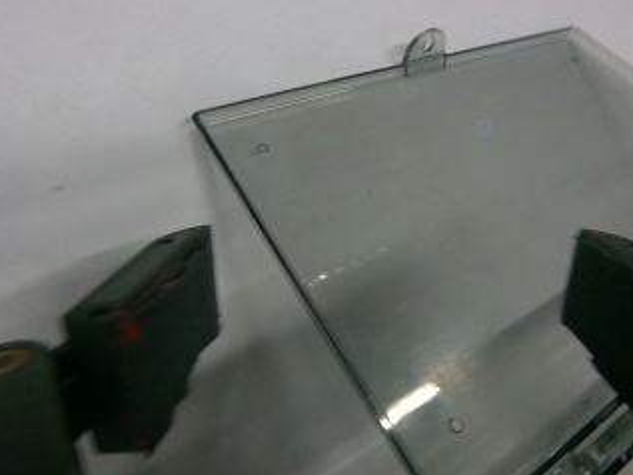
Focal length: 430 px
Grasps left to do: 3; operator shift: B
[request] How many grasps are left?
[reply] 3 grasps
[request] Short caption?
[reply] Clear plastic piece between gripper fingers
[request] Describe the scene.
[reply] A flat, transparent plastic piece with a small holed tab on its edge lies on a pale surface. Dark gripper fingers show at the left and right, and light glints off the plastic.
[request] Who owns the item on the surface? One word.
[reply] Unknown
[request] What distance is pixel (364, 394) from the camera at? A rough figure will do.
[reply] 120 millimeters.
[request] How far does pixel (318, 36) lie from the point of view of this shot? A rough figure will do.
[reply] 161 millimeters.
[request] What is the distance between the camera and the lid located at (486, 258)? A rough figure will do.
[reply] 146 millimeters.
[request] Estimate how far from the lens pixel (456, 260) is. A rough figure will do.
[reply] 143 millimeters.
